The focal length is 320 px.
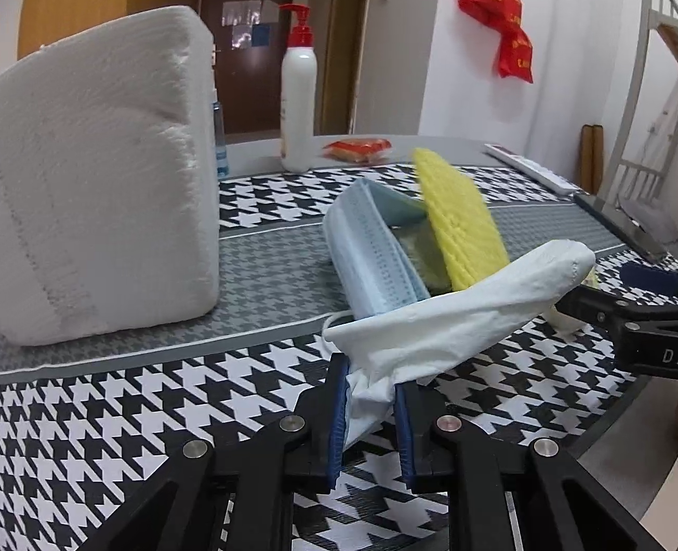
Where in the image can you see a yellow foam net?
[457, 224]

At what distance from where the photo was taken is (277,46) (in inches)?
114.31

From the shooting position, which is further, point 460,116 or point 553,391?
point 460,116

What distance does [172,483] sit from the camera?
0.054 metres

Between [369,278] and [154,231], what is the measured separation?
10.8cm

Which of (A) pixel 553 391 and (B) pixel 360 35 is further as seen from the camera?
(B) pixel 360 35

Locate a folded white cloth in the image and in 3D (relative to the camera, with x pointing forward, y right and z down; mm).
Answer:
(463, 315), at (99, 40, 13)

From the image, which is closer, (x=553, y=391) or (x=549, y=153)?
(x=553, y=391)

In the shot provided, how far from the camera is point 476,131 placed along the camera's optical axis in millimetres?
1395

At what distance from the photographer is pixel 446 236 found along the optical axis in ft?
0.549

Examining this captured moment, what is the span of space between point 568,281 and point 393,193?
0.107 meters

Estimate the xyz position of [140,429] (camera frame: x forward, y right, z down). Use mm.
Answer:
(117, -96, 71)

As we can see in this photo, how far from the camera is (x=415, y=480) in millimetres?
63

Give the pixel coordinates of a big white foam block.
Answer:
(90, 167)

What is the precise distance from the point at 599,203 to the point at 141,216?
544 millimetres

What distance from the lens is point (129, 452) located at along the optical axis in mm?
107

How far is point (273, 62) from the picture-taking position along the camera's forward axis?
301.5 centimetres

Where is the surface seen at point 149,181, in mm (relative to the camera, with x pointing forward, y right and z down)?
(118, -84, -41)

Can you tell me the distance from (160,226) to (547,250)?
0.168 meters

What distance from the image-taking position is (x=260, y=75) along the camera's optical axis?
3.075 metres

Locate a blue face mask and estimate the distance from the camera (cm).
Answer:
(371, 250), 16.2 cm
